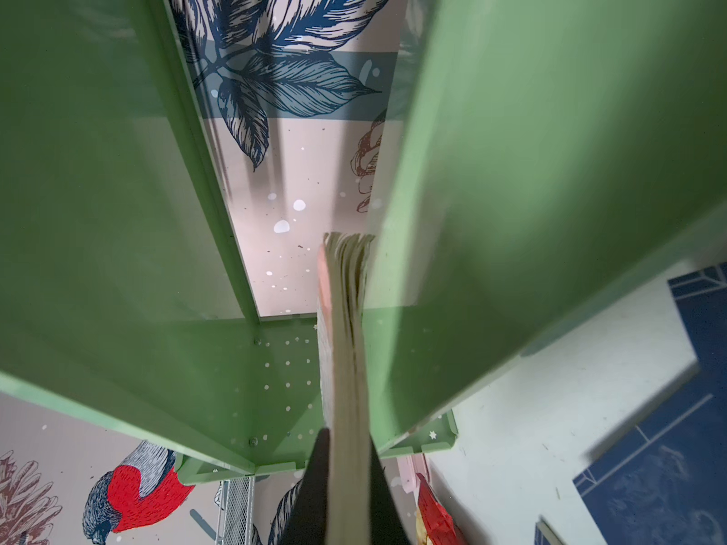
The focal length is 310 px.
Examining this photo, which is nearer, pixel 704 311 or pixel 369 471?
pixel 369 471

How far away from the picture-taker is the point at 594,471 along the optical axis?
0.681ft

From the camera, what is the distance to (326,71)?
40.5 cm

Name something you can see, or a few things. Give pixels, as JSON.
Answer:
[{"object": "book", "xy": [346, 353]}]

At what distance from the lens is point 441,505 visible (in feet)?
1.44

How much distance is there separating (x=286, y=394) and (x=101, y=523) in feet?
1.75

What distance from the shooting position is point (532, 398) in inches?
11.19

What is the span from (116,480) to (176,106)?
0.78 meters

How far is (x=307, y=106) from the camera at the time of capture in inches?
17.07

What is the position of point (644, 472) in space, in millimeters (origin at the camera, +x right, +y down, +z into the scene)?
(153, 102, 180)

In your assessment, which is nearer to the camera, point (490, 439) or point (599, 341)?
point (599, 341)

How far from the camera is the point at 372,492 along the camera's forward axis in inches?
2.71

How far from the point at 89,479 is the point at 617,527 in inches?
34.56

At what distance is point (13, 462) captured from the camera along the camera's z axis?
601 mm

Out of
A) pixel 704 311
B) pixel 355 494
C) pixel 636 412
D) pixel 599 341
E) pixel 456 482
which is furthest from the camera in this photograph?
pixel 456 482

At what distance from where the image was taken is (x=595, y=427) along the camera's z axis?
225mm

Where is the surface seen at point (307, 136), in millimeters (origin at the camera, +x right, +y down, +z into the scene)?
(-88, -196, 466)

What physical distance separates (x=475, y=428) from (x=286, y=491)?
1.582ft
